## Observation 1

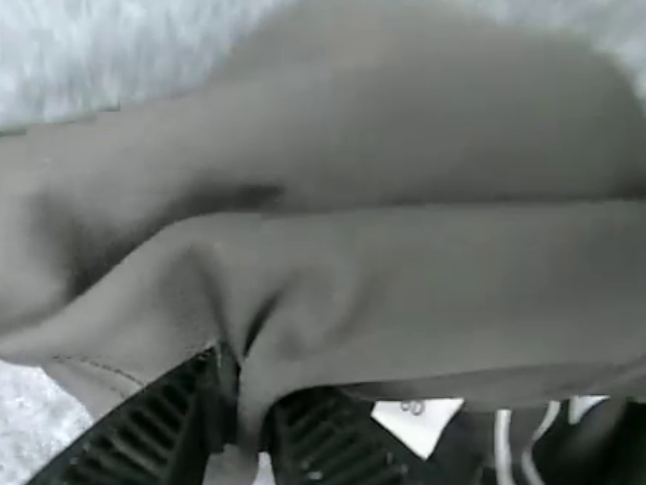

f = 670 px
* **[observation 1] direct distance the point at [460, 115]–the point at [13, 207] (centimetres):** 9.7
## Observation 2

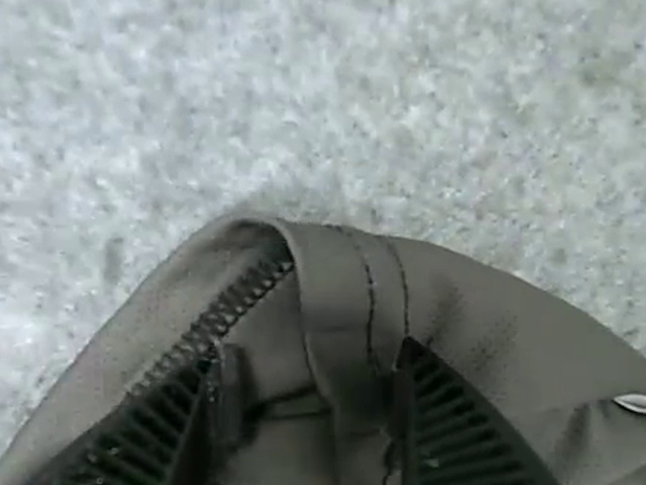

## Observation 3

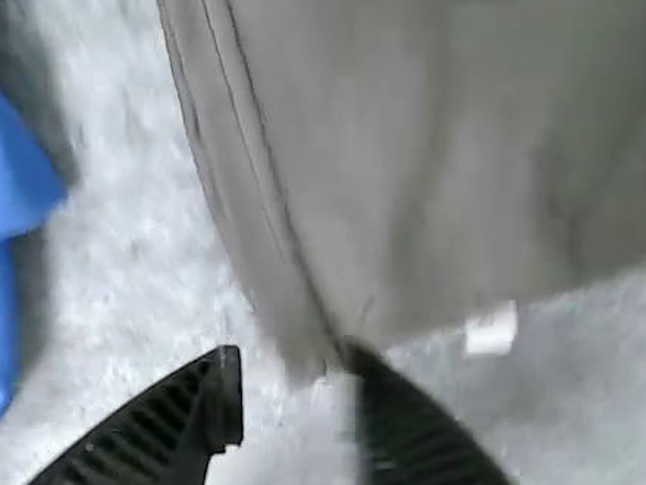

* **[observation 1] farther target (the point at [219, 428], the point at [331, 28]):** point at [331, 28]
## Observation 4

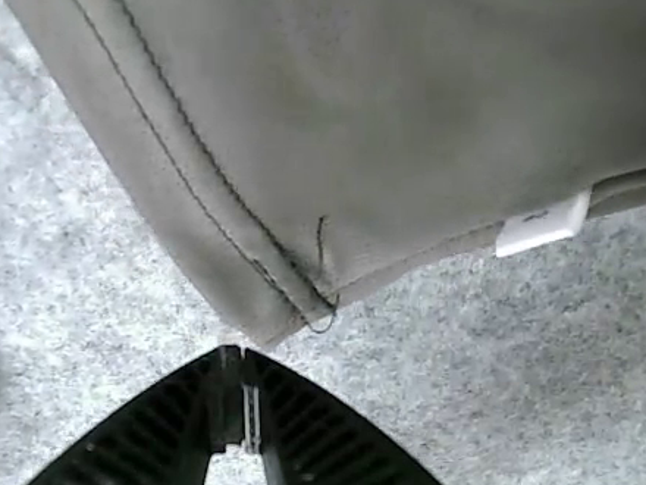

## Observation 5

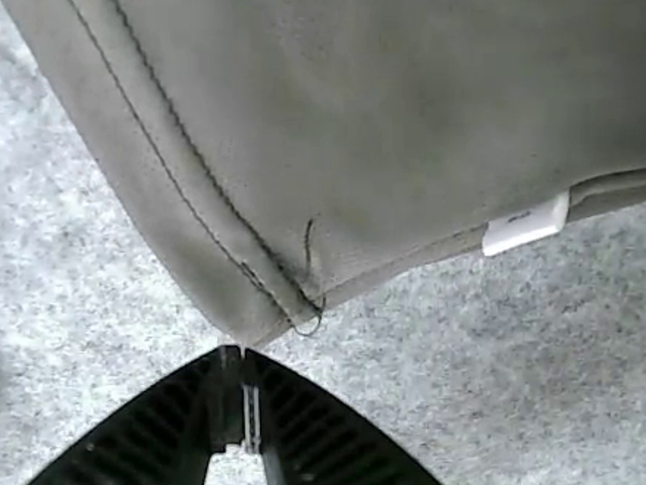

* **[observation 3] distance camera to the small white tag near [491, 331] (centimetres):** 23.9
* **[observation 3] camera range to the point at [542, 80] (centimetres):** 20.5
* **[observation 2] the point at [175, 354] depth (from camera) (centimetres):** 11.9
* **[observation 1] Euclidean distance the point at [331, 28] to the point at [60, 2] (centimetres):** 6.4
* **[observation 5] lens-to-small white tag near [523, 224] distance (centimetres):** 14.4
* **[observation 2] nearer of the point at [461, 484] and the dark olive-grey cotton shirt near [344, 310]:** point at [461, 484]
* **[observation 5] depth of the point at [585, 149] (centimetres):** 14.3
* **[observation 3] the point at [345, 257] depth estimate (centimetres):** 21.0
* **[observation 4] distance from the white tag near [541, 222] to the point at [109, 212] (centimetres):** 9.5
